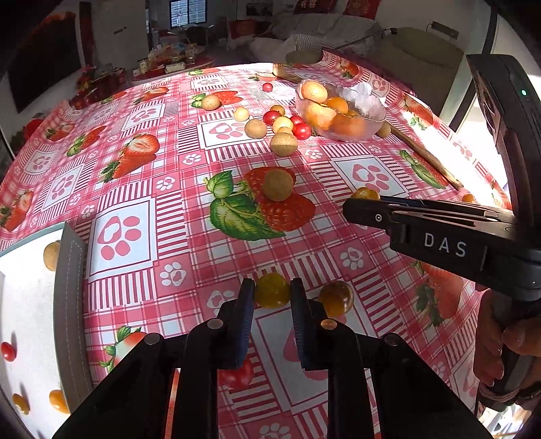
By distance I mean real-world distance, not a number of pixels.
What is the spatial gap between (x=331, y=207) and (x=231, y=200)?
85mm

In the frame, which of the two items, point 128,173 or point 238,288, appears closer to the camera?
point 238,288

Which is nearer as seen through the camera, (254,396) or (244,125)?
(254,396)

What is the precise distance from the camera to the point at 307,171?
198 mm

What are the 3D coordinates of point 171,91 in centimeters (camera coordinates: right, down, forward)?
(-20.9, -28.9, 32.4)

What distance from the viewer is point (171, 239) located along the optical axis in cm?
14.5

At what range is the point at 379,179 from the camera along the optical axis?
0.204 m

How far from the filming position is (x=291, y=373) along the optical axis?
0.338 feet

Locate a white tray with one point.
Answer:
(27,304)

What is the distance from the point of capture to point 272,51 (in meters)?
1.256

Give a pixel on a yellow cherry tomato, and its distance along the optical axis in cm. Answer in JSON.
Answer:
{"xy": [272, 294], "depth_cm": 11.3}

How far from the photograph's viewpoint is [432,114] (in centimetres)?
25.3

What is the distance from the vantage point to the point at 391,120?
0.310m

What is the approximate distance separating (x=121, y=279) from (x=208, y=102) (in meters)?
0.252

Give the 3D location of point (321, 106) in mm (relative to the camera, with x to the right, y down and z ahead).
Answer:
(52, -133, 191)

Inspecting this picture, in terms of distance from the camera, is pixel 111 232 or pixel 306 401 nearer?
pixel 306 401

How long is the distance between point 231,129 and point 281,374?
0.256 m

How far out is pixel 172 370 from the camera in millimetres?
63

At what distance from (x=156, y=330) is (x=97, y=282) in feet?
0.222
